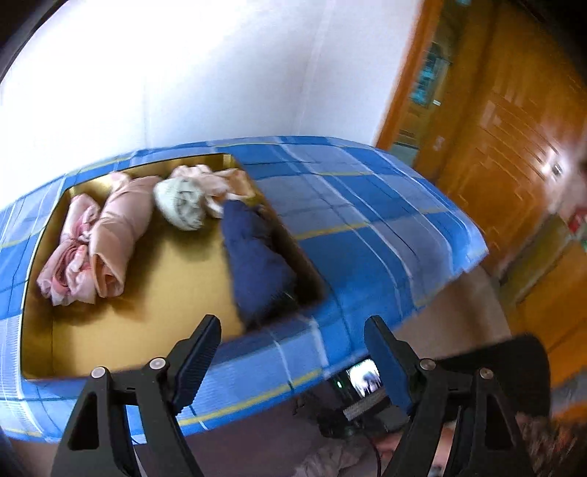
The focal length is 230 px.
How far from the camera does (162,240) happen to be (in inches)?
8.84

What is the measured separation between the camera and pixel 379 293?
25.4 centimetres

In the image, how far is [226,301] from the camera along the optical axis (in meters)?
0.197

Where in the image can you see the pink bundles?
(92, 249)

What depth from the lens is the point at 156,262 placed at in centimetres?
20.5

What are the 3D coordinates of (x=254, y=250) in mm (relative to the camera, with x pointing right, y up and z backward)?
(-33, 3, -190)

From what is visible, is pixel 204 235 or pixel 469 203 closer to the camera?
pixel 204 235

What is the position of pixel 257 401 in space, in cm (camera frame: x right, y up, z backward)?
(-3.1, -13.1, -16.8)

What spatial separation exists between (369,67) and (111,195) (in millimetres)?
729

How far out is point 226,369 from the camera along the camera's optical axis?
16.1 cm

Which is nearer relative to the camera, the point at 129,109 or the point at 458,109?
the point at 129,109

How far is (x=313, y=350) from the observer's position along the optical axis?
199 mm

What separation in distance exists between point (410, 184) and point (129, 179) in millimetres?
606

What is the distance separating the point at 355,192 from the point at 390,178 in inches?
7.27

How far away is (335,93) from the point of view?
20.35 inches

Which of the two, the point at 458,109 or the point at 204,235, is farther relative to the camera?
the point at 458,109

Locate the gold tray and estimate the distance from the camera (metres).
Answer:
(146,330), 0.158 metres

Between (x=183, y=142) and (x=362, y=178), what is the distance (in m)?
0.419

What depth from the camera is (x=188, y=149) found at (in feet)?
1.321
